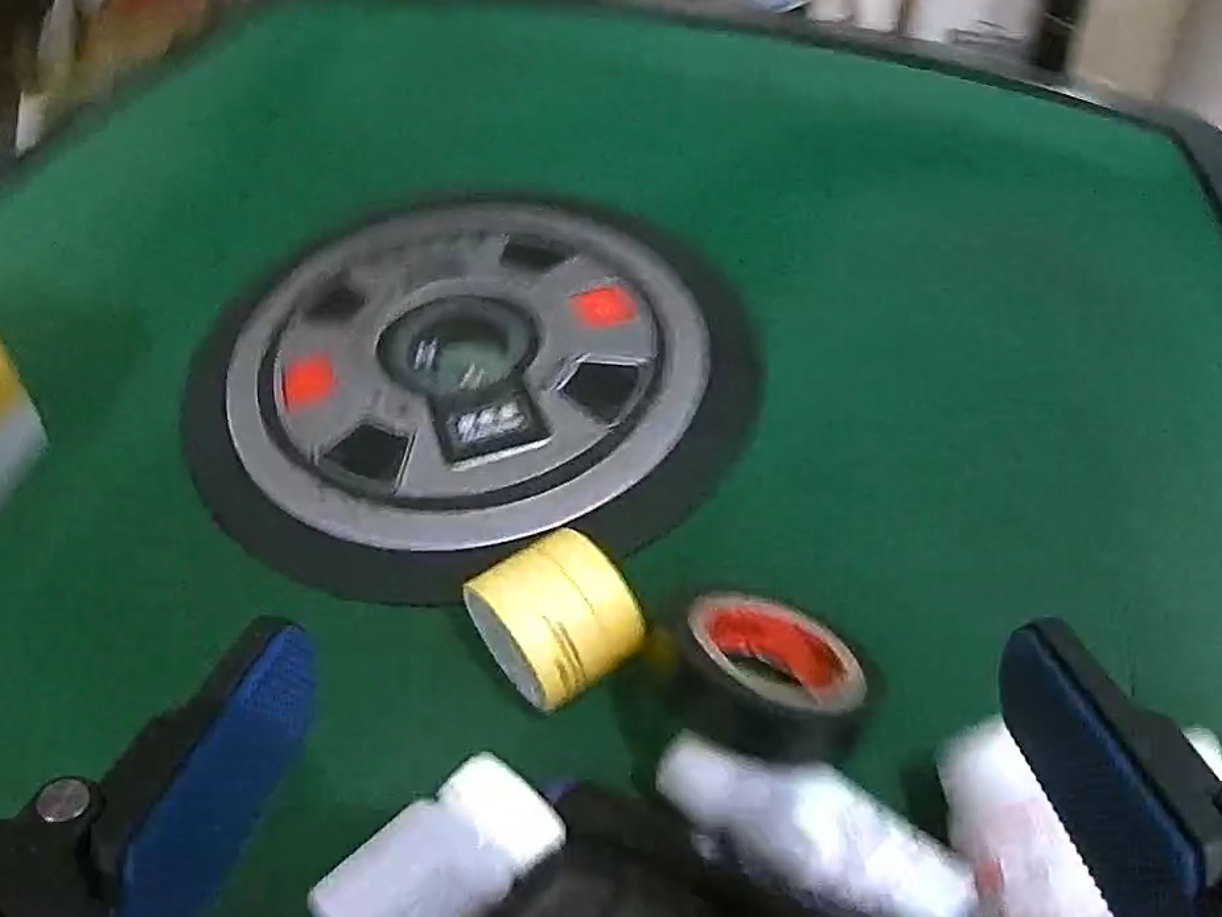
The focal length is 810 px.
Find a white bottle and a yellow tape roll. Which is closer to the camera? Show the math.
White bottle: pixel (814, 830), depth ≈ 16.2 cm
Yellow tape roll: pixel (558, 615), depth ≈ 19.9 cm
Comparison: 16.2 < 19.9
Closer: white bottle
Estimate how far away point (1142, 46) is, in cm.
153.6
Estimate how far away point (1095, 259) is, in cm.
39.4
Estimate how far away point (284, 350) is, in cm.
31.6
